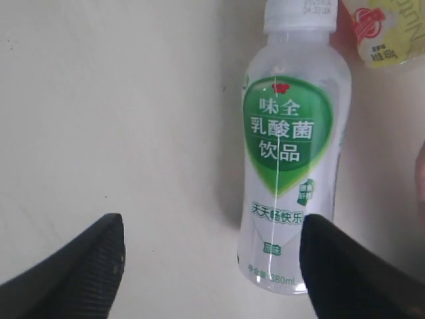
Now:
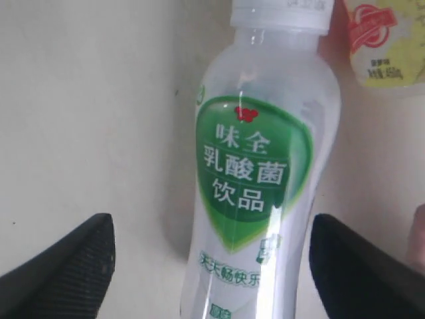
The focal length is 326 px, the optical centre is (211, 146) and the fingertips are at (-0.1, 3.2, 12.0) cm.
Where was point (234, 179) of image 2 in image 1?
[275, 138]
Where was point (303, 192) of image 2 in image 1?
[329, 145]
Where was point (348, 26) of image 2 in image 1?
[352, 26]
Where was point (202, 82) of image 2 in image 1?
[246, 73]
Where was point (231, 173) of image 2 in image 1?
[273, 134]
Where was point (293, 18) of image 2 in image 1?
[308, 21]
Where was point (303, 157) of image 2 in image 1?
[326, 117]
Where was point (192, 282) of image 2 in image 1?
[247, 229]
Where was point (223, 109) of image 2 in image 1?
[263, 87]
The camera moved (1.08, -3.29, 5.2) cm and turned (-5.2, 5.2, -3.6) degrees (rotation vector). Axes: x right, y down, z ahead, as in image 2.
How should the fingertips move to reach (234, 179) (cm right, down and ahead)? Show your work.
In image 1: (275, 138)
Lens distortion: small
Without the rotation = (275, 138) rotated by (5.2, -5.2, 3.6) degrees = (246, 112)
Shift in y = 112 - 179 = -67 px
Pixels from centre = 112 - 146 = -34 px
Depth = (focal length * move down - pixels from centre * move ahead) / shift = (326 * (-3.29) - (-34) * 5.2) / (-67) = (-1072.54 - (-176.8)) / (-67) = -895.74 / (-67) = 13.4 cm
Right of the camera = (x - centre x) * depth / focal length = (234 - 211) * 13.4 / 326 = 0.9 cm
Down from the camera = (y - centre y) * depth / focal length = (179 - 146) * 13.4 / 326 = 1.4 cm
From the fingertips = (right, down, depth) - fingertips = (0.9, 1.4, 13.4) - (-0.1, 3.2, 12.0) = (1.0, -1.8, 1.4) cm
Would closing now pinch that exact spot? no
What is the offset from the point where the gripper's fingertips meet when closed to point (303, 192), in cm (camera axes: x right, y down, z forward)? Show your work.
In image 1: (329, 145)
Lens distortion: small
Without the rotation = (329, 145) rotated by (5.2, -5.2, 3.6) degrees = (298, 122)
Shift in y = 122 - 192 = -70 px
Pixels from centre = 122 - 146 = -24 px
Depth = (focal length * move down - pixels from centre * move ahead) / shift = (326 * (-3.29) - (-24) * 5.2) / (-70) = (-1072.54 - (-124.8)) / (-70) = -947.74 / (-70) = 13.5 cm
Right of the camera = (x - centre x) * depth / focal length = (303 - 211) * 13.5 / 326 = 3.8 cm
Down from the camera = (y - centre y) * depth / focal length = (192 - 146) * 13.5 / 326 = 1.9 cm
From the fingertips = (right, down, depth) - fingertips = (3.8, 1.9, 13.5) - (-0.1, 3.2, 12.0) = (3.9, -1.3, 1.5) cm
Would closing now pinch that exact spot? no
